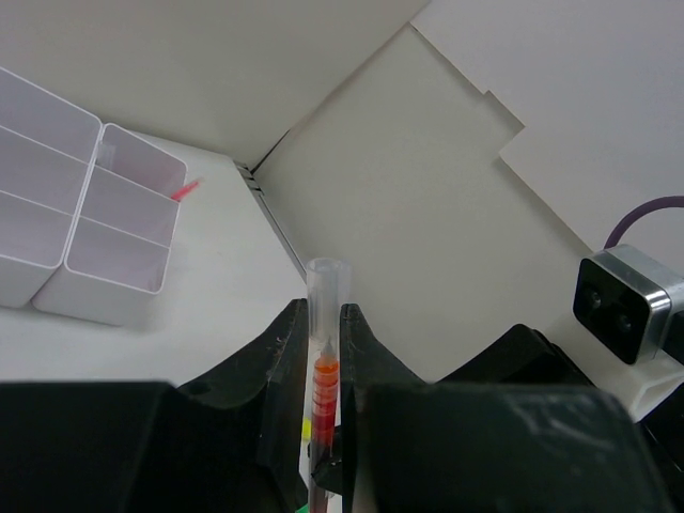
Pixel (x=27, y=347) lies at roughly 366 mm from the camera.
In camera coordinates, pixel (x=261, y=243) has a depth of 758 mm.
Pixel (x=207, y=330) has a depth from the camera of 539 mm.
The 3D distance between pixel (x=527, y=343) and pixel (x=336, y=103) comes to 753 mm.
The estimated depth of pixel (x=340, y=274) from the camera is 138 mm.
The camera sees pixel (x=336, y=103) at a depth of 852 mm.
